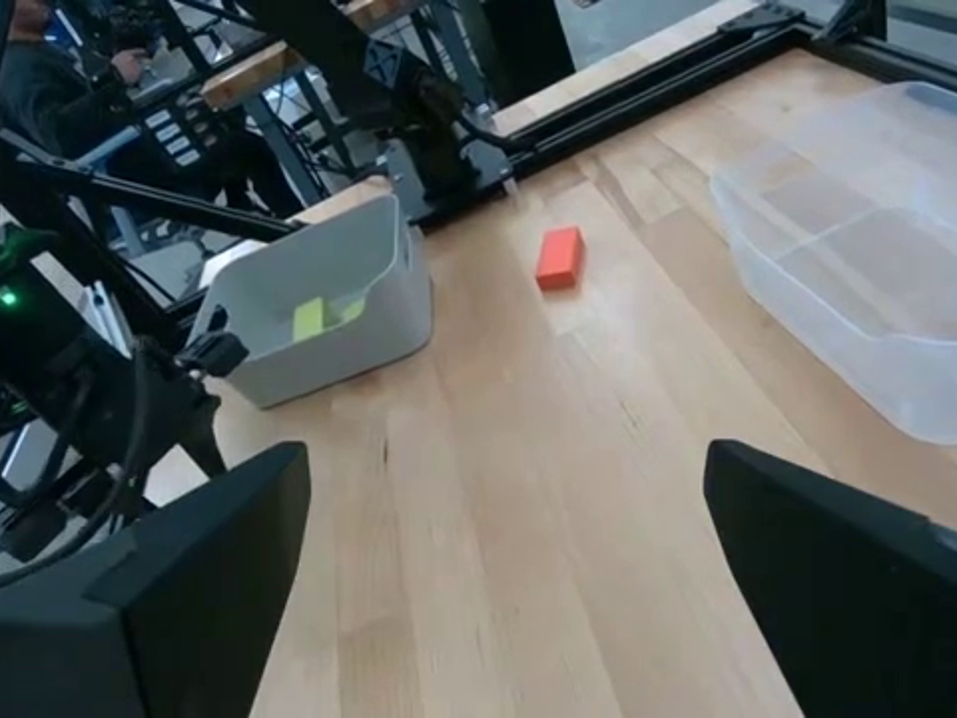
To be level with the orange-red block seen at column 561, row 262, the gripper must still advance 412 mm.
To line the gripper up with the orange-red block seen at column 561, row 262, it needs to move 71 mm right.
